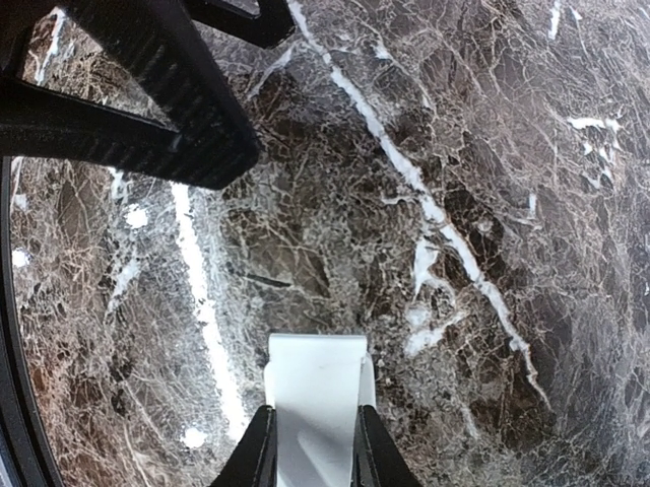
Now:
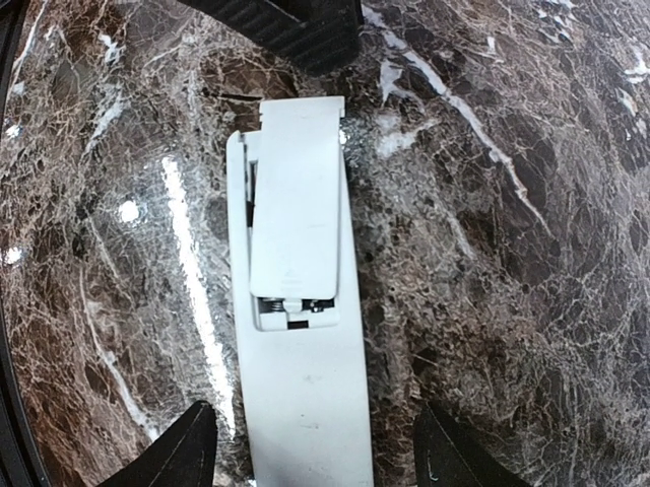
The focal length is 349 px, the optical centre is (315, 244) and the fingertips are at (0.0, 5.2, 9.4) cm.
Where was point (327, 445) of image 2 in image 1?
out of view
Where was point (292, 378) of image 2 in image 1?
out of view
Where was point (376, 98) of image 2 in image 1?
[408, 290]
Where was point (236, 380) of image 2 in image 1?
out of view
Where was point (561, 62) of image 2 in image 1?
[598, 215]
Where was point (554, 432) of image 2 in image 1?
out of view
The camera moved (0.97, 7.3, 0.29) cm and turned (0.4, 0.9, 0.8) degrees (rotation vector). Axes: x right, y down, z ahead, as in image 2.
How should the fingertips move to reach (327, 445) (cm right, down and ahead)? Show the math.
Match in image 1: out of view, so can't triangulate
Depth ≈ 8.6 cm
Right of the camera ≈ 0.3 cm
Down from the camera ≈ 5.6 cm
From the fingertips = (right, down, depth) − fingertips = (0.3, 5.6, 8.6) − (0.0, 5.2, 9.4) = (0.3, 0.4, -0.8) cm
Would the fingertips close on that exact spot? yes
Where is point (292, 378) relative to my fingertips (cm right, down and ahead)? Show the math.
Match in image 1: out of view, so can't triangulate
Depth ≈ 9.1 cm
Right of the camera ≈ -0.6 cm
Down from the camera ≈ 3.7 cm
From the fingertips = (right, down, depth) − fingertips = (-0.6, 3.7, 9.1) − (0.0, 5.2, 9.4) = (-0.6, -1.5, -0.3) cm
Would the fingertips close on that exact spot? maybe
